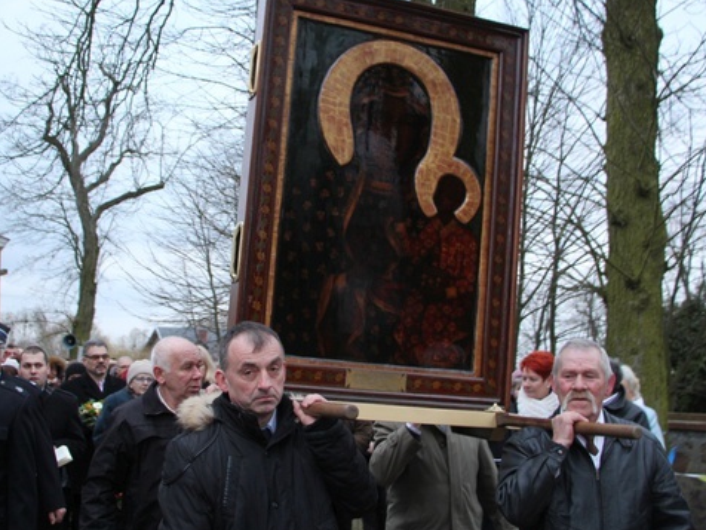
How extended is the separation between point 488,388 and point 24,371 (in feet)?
20.2

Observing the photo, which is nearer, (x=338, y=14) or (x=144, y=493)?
(x=338, y=14)

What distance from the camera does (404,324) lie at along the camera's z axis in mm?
4569

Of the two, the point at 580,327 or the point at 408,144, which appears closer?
the point at 408,144

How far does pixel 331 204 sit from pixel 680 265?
10385 mm

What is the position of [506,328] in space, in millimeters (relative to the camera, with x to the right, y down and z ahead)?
(730, 304, 4729)

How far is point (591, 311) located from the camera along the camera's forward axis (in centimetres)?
2378

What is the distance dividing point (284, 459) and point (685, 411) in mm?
18579

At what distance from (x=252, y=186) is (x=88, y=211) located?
20823mm

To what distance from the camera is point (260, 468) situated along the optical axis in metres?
3.52

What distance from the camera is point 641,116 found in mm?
10570

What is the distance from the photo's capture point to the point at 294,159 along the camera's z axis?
430 cm

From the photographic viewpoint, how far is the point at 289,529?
136 inches

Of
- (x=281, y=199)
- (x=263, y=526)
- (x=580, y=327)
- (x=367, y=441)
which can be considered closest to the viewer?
(x=263, y=526)

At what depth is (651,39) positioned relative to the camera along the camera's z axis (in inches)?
420

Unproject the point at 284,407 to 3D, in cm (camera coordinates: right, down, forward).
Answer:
(-26, 54, 369)

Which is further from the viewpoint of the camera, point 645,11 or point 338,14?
point 645,11

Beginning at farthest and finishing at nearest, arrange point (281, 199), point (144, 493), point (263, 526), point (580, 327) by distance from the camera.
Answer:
point (580, 327) > point (144, 493) > point (281, 199) > point (263, 526)

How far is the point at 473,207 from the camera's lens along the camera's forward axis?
4.72 metres

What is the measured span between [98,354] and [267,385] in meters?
7.77

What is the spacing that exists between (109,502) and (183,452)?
6.93 ft

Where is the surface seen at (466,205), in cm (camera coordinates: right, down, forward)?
(54, -28, 471)

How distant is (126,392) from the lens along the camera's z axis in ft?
29.0
